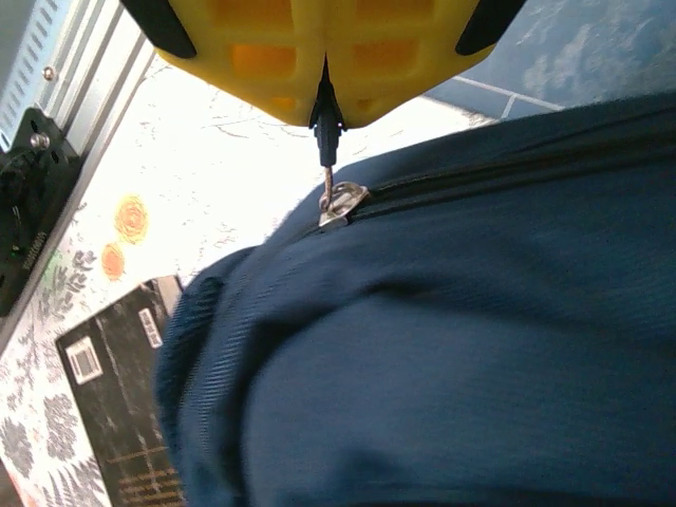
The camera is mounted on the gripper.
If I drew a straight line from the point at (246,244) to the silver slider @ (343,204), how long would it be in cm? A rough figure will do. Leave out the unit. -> 14
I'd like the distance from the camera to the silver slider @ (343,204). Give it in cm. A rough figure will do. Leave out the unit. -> 11
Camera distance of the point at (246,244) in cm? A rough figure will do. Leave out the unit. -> 24
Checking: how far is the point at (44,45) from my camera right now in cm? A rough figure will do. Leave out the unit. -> 31
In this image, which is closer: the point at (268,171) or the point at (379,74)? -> point at (379,74)
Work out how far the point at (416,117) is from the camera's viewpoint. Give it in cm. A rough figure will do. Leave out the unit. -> 19
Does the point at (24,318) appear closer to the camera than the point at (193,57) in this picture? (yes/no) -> No
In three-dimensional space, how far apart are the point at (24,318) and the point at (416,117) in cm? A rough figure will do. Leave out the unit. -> 39
